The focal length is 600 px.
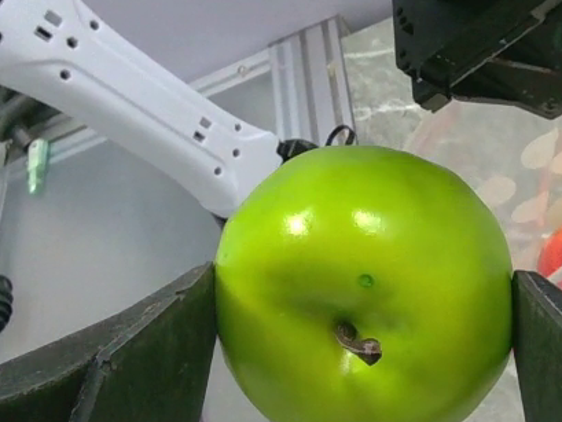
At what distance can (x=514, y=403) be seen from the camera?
1.408ft

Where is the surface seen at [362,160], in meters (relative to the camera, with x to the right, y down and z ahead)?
(0.019, -0.012, 0.137)

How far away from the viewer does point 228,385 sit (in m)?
0.57

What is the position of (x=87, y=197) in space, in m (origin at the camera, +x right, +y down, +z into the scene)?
(-0.233, -0.017, 0.791)

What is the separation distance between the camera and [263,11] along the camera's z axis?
27.80 inches

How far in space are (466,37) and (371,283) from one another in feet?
0.30

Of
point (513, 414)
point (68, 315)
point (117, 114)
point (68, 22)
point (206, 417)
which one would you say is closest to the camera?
point (68, 22)

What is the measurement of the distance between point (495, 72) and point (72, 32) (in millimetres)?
246

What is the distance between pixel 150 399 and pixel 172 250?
1.886 ft

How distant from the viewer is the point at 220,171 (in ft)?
1.38

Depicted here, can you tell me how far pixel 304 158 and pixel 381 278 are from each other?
0.04 m

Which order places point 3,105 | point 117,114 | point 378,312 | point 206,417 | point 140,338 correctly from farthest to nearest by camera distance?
point 3,105
point 206,417
point 117,114
point 378,312
point 140,338

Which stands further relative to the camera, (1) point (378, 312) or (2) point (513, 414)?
(2) point (513, 414)

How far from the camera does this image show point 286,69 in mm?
715

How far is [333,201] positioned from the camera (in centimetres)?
13.0

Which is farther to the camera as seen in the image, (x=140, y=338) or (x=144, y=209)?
(x=144, y=209)

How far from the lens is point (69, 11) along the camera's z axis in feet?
1.18

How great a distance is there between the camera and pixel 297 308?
0.13 metres

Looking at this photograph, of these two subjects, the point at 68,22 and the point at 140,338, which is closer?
the point at 140,338

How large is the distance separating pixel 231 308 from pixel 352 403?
35 mm

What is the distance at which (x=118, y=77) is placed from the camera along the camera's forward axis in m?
0.38

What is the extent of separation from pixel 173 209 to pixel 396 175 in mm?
587

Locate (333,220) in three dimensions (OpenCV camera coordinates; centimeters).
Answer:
(1.1, 0.2, 12.8)
